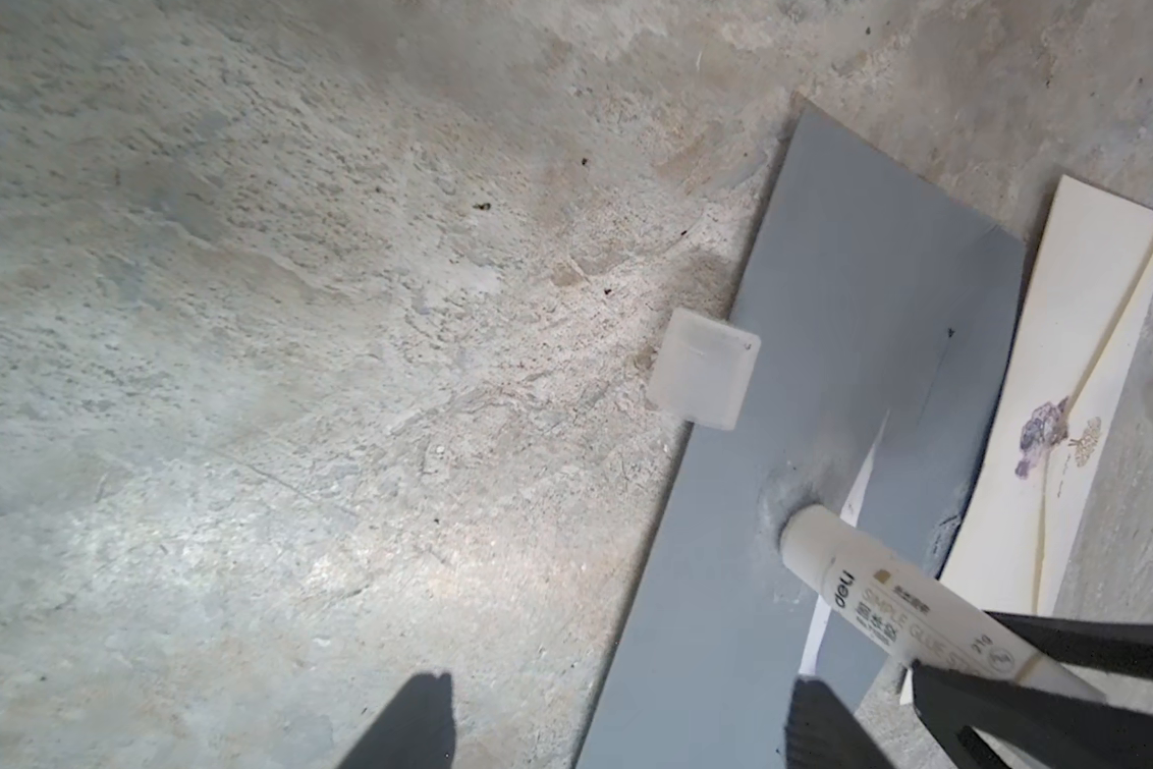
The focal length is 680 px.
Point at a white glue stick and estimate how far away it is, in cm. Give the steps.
Pixel: (876, 590)
Edge pixels: (909, 664), (956, 595)
Size in pixels = sqrt((956 - 909)**2 + (664 - 595)**2) = 83 px
Actual size ~ 2.3 cm
Depth = focal length * actual size / size in pixels = 680 * 2.3 / 83 = 18.8 cm
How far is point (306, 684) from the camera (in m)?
0.167
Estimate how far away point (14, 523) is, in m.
0.130
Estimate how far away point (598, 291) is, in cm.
18.0
